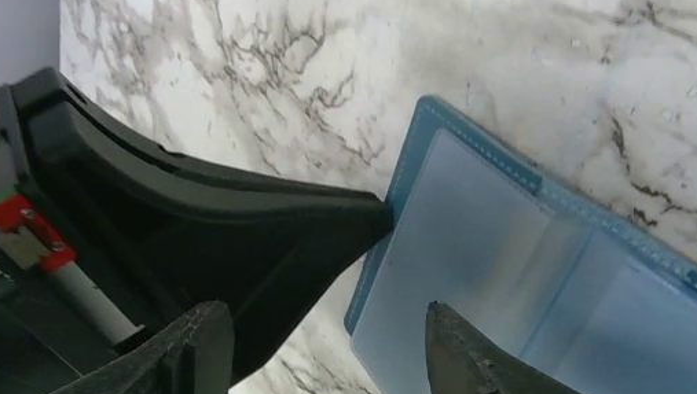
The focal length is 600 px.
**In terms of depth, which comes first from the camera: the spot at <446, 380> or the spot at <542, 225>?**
Between the spot at <446, 380> and the spot at <542, 225>, the one that comes first in depth is the spot at <446, 380>.

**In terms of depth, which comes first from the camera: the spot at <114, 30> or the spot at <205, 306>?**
Between the spot at <114, 30> and the spot at <205, 306>, the one that comes first in depth is the spot at <205, 306>.

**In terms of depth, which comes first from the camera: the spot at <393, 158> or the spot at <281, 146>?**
Between the spot at <393, 158> and the spot at <281, 146>, the one that comes first in depth is the spot at <393, 158>.

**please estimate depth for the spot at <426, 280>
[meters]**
In camera coordinates, the spot at <426, 280> has a depth of 0.208 m.

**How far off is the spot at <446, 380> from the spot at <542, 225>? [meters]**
As the crow flies, the spot at <542, 225> to the spot at <446, 380> is 0.073 m.

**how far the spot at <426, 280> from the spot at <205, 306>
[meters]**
The Euclidean distance from the spot at <426, 280> to the spot at <205, 306> measures 0.094 m.

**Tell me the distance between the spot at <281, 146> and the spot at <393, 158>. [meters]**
Taking depth into account, the spot at <281, 146> and the spot at <393, 158> are 0.078 m apart.

